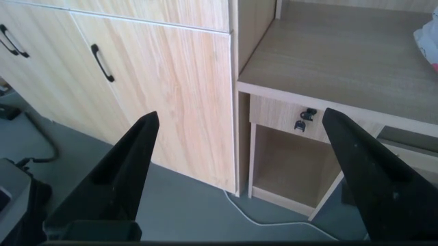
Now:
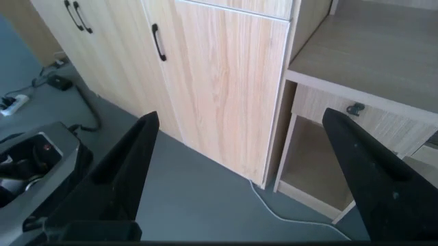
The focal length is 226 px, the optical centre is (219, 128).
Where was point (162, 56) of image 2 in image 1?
[109, 77]
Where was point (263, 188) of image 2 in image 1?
[237, 195]
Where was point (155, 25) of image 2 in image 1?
[94, 46]
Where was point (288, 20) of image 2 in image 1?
[228, 32]
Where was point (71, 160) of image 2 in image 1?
[22, 200]
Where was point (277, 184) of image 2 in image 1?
[250, 190]
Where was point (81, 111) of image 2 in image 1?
[34, 140]
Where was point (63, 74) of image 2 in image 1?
[8, 102]
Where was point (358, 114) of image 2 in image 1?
[311, 119]
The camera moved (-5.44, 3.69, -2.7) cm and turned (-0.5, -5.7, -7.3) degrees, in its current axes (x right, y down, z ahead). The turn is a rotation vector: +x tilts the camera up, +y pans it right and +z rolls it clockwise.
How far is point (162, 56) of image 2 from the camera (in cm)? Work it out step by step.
Same point in image 1: (109, 77)
Lens distortion: small
Corrected for the turn = (109, 77) rotated by (0.5, 5.7, 7.3) degrees = (142, 65)
Disparity in x = 142 - 162 = -20 px
Pixels from centre = 142 - 219 = -77 px
Depth = (focal length × move right - pixels from centre × move ahead) / disparity = (226 × (-5.44) - (-77) × (-2.7)) / (-20) = (-1229.44 - 207.9) / (-20) = -1437.34 / (-20) = 71.9 cm
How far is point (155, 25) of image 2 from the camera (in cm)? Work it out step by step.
Same point in image 1: (94, 46)
Lens distortion: small
Corrected for the turn = (94, 46) rotated by (0.5, 5.7, 7.3) degrees = (132, 34)
Disparity in x = 132 - 155 = -23 px
Pixels from centre = 132 - 219 = -87 px
Depth = (focal length × move right - pixels from centre × move ahead) / disparity = (226 × (-5.44) - (-87) × (-2.7)) / (-23) = (-1229.44 - 234.9) / (-23) = -1464.34 / (-23) = 63.7 cm
